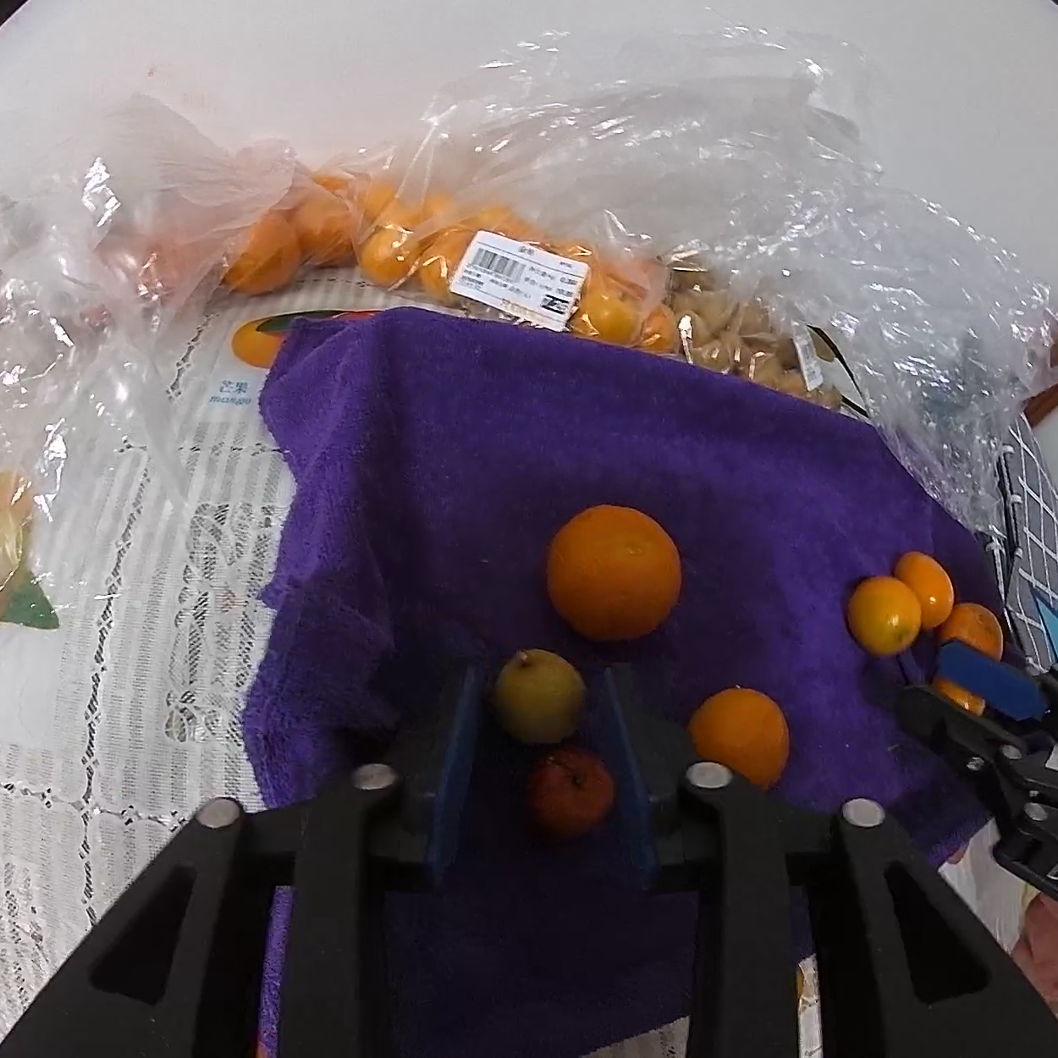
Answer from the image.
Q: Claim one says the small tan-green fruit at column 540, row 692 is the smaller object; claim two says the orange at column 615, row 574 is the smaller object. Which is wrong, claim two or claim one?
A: claim two
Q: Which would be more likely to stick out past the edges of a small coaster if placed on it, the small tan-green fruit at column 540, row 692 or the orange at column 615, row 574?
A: the orange
